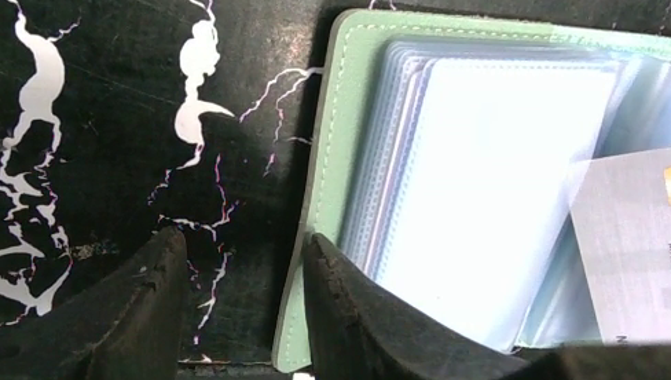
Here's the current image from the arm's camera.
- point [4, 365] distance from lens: 6.4 centimetres
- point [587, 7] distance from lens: 15.5 centimetres
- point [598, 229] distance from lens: 16.3 centimetres
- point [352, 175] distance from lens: 14.9 centimetres
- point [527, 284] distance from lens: 17.6 centimetres
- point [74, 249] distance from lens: 14.0 centimetres
